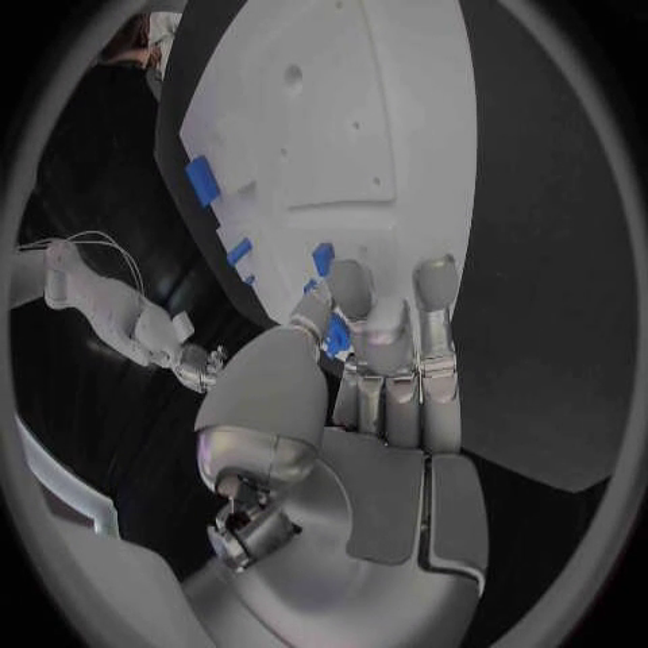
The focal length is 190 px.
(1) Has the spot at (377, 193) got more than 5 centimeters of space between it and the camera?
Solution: Yes.
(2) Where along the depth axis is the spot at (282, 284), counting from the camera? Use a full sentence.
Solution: The estimated depth of the spot at (282, 284) from the camera is 27.8 centimeters.
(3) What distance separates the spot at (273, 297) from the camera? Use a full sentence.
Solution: The estimated depth of the spot at (273, 297) from the camera is 34.8 centimeters.
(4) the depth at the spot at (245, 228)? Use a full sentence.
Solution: The estimated depth of the spot at (245, 228) from the camera is 23.0 centimeters.
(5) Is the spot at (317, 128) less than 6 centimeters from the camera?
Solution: No.
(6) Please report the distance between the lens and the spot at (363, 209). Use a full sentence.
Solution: The camera sees the spot at (363, 209) at a depth of 13.1 centimeters.
